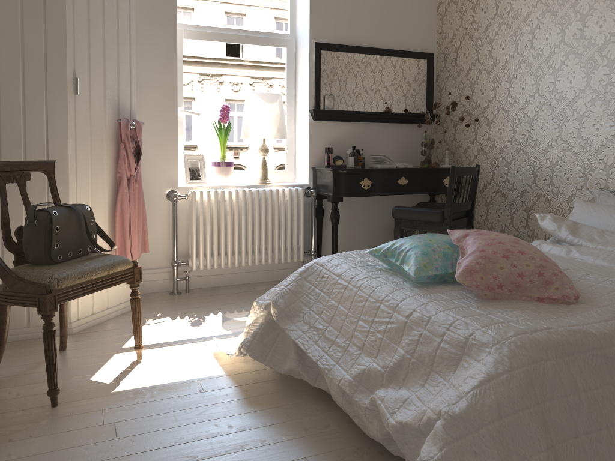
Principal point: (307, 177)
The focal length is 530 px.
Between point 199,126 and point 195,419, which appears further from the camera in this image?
point 199,126

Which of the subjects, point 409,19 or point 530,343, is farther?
point 409,19

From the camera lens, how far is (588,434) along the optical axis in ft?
3.80

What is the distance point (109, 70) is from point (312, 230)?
1.75 metres

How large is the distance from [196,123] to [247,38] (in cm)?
74

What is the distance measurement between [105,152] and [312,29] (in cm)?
176

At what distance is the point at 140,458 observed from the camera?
162 centimetres

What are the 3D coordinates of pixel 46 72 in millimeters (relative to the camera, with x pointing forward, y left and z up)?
(2621, 1291, 516)

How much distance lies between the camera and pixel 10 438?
173 centimetres

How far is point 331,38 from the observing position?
3.93 meters

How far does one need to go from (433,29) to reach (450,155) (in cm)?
104

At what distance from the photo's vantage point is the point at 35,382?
7.03 ft

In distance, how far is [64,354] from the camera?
2439 mm

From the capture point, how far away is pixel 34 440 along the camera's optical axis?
1.72 meters

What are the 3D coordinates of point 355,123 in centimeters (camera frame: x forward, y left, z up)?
(405, -37, 41)

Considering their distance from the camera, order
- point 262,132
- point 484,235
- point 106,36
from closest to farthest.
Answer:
point 484,235
point 106,36
point 262,132

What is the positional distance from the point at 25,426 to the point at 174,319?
1166 millimetres

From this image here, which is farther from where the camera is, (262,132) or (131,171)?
(262,132)

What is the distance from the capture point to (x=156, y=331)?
276cm

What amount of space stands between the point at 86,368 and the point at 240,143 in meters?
2.04

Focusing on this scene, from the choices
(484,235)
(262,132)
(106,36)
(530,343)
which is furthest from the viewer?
(262,132)

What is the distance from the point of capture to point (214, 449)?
1.67 meters

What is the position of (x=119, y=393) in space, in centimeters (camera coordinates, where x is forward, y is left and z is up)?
(205, 73, -84)
